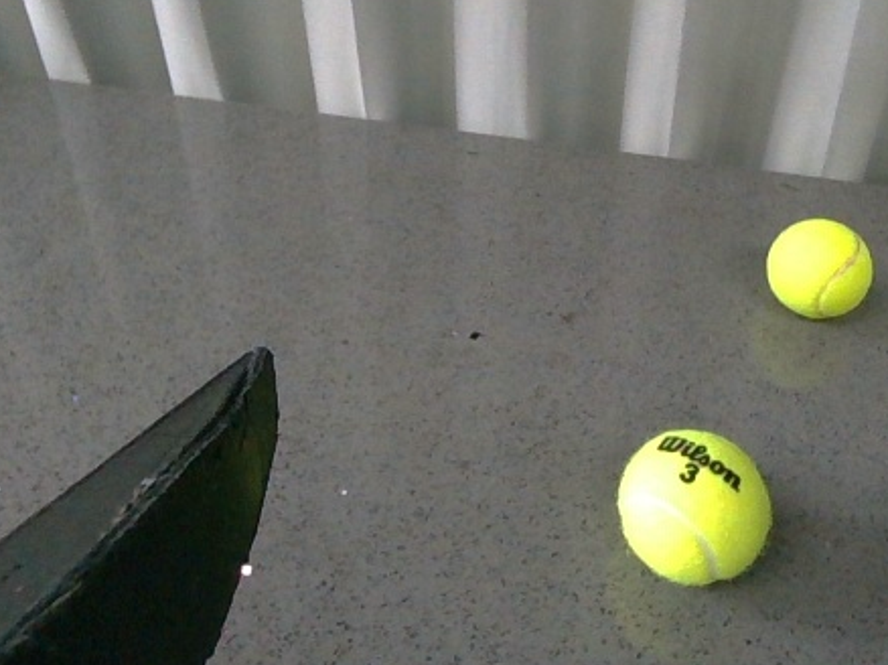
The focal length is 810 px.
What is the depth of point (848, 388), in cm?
49.1
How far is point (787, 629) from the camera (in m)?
0.36
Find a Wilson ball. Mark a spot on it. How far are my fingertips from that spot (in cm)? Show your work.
Where the fingertips would meet: pixel (597, 383), depth ~ 10.2 cm
Wilson ball: pixel (692, 493), depth ~ 35.6 cm
Forward = object depth - fingertip depth = 35.6 - 10.2 = 25.4 cm
Right of the fingertips ~ 6.4 cm
Down from the fingertips ~ 10.2 cm
Straight-line distance = sqrt(forward**2 + right**2 + down**2) = sqrt(25.4**2 + 6.4**2 + 10.2**2) = 28.1 cm
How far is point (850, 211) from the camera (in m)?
0.68
